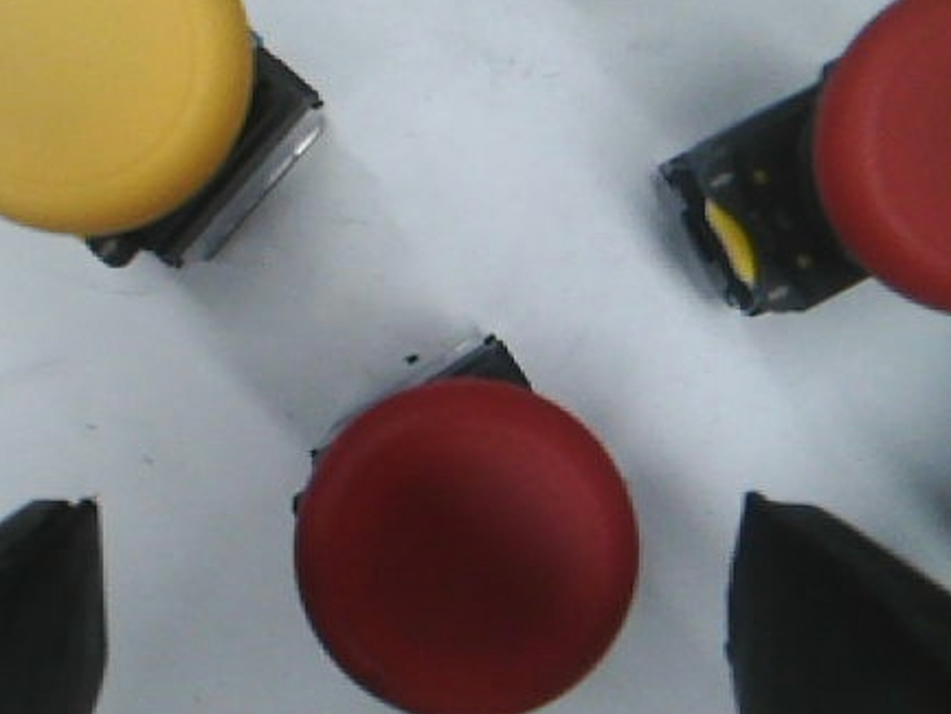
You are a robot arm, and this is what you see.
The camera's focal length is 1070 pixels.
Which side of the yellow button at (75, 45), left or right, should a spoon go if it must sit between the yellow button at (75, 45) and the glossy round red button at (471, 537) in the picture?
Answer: right
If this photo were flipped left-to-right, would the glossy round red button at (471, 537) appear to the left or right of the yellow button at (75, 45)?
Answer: left
